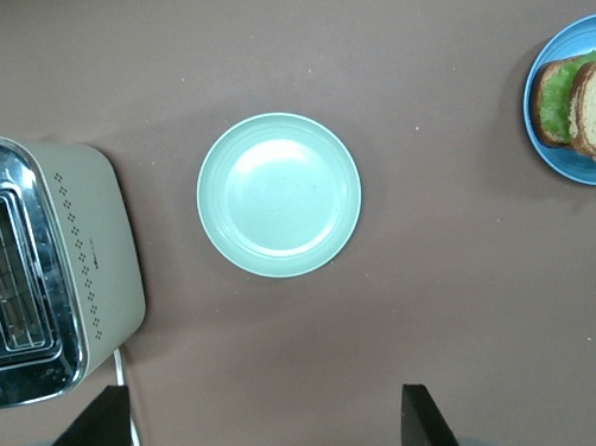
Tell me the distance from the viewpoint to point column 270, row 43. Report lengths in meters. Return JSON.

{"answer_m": 0.557}

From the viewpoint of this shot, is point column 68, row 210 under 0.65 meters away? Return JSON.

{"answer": true}

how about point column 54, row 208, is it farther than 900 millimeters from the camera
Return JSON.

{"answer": false}

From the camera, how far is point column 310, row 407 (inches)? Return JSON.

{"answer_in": 24.2}

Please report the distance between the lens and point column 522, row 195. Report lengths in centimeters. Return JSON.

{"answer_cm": 57.3}

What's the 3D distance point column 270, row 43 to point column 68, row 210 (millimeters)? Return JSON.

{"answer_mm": 302}

